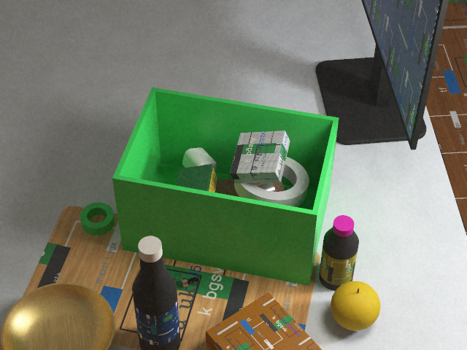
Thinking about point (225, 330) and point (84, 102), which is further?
point (84, 102)

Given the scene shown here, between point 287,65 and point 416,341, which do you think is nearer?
point 416,341

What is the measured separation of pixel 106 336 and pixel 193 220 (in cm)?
21.0

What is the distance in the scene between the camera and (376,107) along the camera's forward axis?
165.3 cm

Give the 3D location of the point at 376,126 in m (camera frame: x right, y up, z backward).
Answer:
(0.255, 0.086, -1.620)

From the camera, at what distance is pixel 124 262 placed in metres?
1.430

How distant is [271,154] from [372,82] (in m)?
0.378

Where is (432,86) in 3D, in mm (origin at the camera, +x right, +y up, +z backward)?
(566, 252, -2596)

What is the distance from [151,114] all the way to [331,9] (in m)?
0.584

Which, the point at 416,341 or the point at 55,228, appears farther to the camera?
the point at 55,228

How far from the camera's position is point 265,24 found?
1.828 m

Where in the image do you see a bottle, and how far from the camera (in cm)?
(338, 254), 132.7 cm

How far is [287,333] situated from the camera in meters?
1.301

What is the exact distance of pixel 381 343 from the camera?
133.4cm

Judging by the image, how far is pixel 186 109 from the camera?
4.787ft

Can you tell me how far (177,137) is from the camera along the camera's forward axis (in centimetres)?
151.2

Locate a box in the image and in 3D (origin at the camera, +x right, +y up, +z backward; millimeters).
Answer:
[260,157], at (40, 27, -1378)

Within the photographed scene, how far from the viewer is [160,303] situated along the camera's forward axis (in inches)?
47.66

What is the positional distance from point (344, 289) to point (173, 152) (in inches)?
15.73
